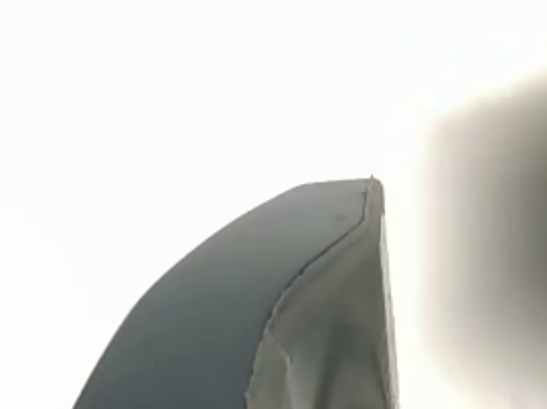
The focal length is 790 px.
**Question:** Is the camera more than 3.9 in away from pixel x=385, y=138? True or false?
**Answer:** True

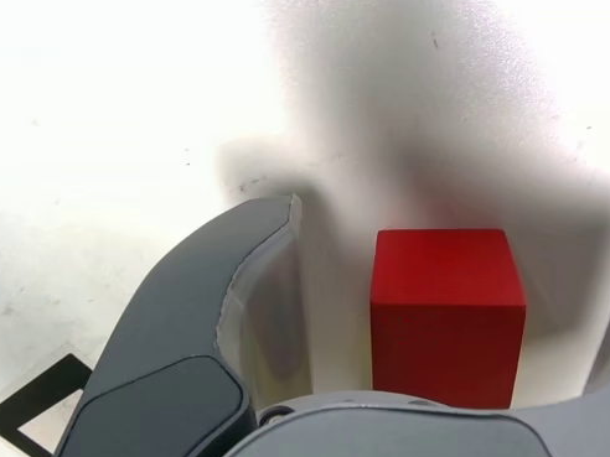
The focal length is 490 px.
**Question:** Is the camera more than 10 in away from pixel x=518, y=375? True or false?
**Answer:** False

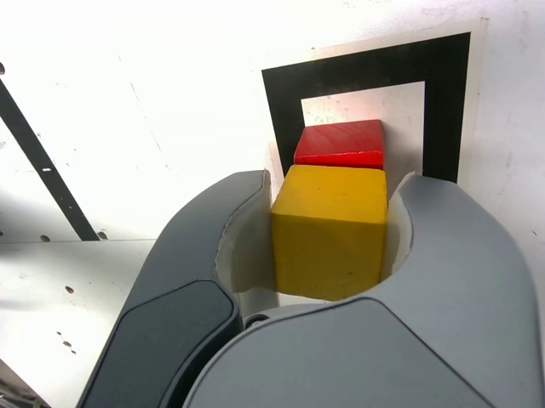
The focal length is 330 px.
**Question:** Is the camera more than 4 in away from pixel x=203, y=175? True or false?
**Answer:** True

